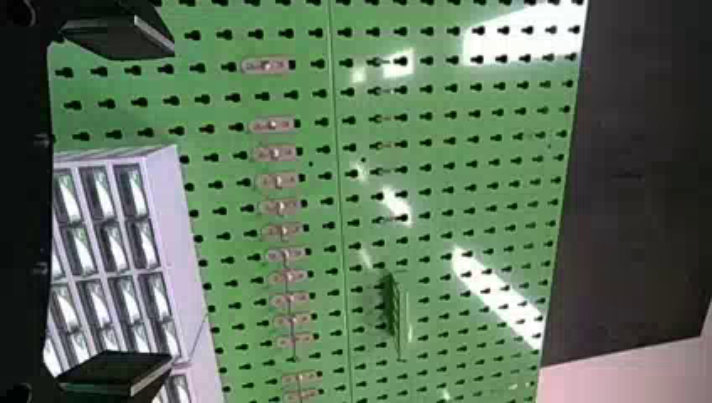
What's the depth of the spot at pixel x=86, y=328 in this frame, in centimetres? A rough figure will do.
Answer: 52 cm
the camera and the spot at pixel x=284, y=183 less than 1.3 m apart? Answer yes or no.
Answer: yes
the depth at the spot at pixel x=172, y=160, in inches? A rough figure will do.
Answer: 23 in
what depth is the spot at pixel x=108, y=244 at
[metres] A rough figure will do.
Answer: 0.50 m
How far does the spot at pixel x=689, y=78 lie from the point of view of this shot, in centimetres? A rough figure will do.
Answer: 84 cm
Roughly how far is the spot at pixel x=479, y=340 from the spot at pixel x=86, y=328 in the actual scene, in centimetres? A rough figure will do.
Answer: 78 cm
